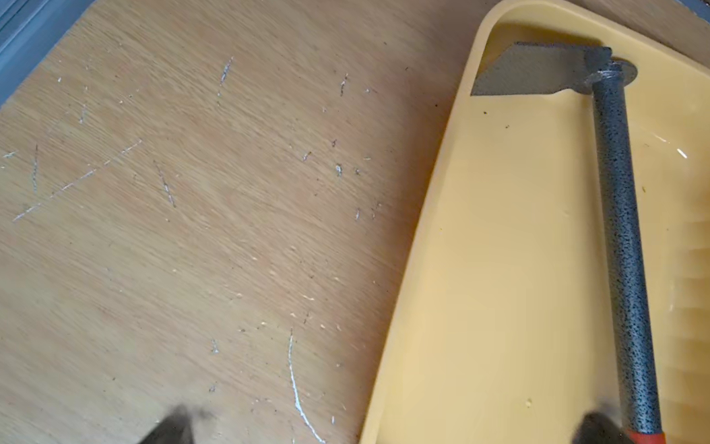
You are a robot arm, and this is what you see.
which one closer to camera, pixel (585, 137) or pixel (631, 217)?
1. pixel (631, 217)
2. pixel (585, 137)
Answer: 1
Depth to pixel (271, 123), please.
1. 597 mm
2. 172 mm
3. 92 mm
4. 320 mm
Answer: 4
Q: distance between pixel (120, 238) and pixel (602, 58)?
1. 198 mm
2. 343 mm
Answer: 2
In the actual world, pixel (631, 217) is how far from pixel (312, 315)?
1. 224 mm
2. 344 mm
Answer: 1
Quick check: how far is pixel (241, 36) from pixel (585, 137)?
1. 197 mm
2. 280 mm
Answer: 2
